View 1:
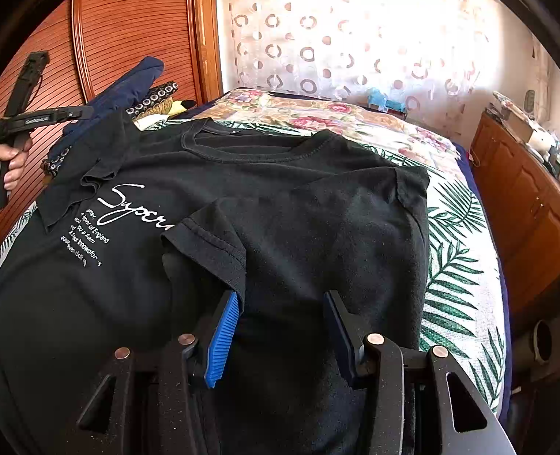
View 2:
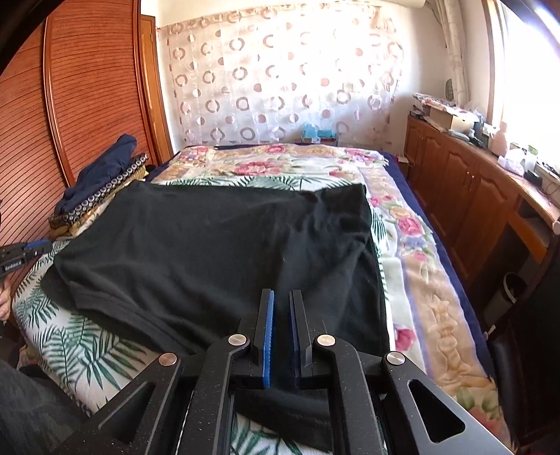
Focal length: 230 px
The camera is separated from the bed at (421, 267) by 551 mm.
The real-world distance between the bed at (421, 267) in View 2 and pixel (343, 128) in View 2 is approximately 1591 mm.
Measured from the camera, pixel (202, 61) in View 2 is 1569 mm away.
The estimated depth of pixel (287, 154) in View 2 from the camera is 1306 mm.
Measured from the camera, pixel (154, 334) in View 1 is 100 mm away.
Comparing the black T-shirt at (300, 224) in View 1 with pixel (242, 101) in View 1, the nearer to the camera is the black T-shirt at (300, 224) in View 1.
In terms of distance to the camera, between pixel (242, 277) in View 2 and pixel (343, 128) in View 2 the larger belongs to pixel (343, 128) in View 2.
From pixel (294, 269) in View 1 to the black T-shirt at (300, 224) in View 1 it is 32 mm.
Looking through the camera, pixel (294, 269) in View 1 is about 126 mm away.
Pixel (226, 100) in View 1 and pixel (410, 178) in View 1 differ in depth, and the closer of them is pixel (410, 178) in View 1.
